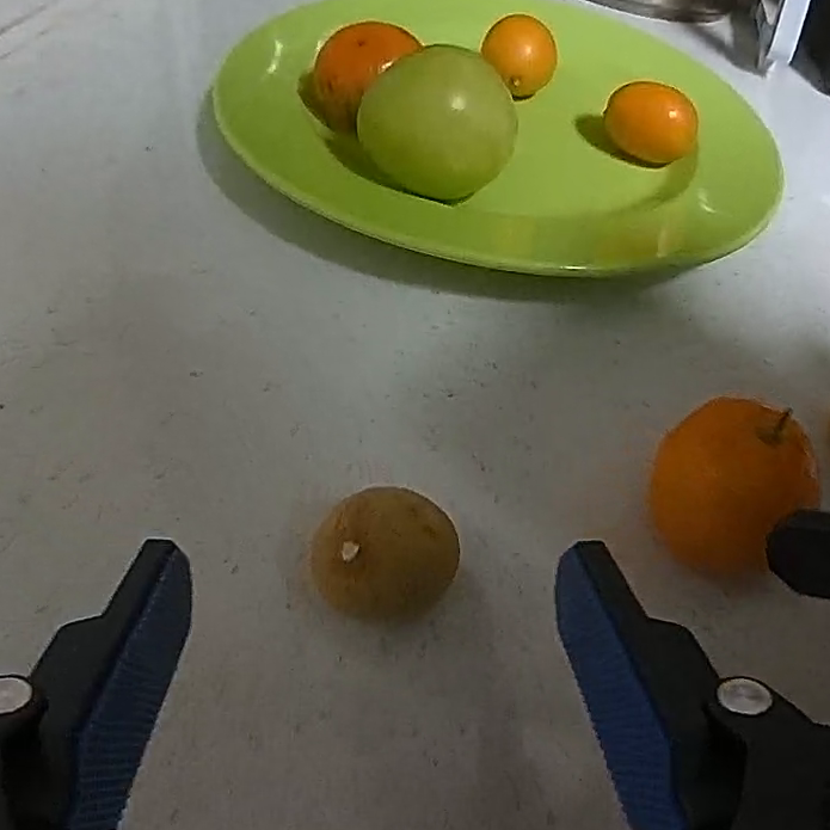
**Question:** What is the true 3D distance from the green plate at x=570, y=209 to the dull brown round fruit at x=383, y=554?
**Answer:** 14.9cm.

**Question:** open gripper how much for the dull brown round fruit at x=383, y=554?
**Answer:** 2.9cm.

